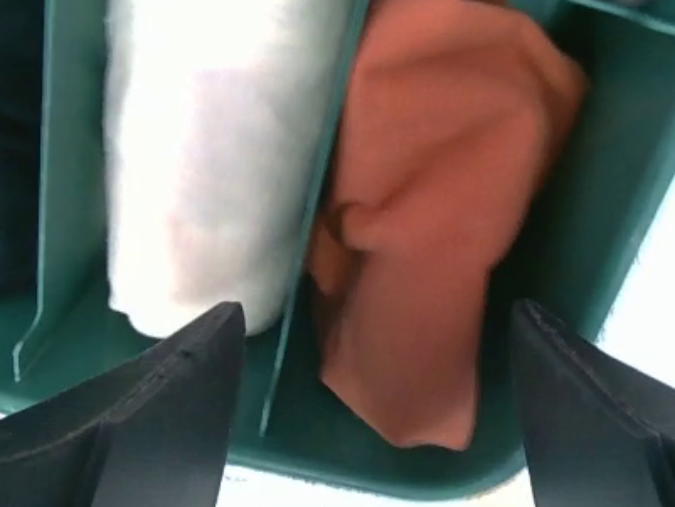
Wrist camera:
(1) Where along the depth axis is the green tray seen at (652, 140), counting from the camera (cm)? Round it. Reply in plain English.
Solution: The distance between the lens and the green tray seen at (652, 140) is 13 centimetres.
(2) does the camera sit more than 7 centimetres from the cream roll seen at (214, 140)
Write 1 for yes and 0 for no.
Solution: 1
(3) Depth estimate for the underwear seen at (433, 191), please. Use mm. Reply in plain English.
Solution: Relative to the camera, the underwear seen at (433, 191) sits at a depth of 151 millimetres.
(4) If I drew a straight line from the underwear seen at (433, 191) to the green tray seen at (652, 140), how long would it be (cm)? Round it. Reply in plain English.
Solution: The 3D distance between the underwear seen at (433, 191) and the green tray seen at (652, 140) comes to 5 centimetres.
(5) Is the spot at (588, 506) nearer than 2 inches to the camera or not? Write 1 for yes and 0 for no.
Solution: 0
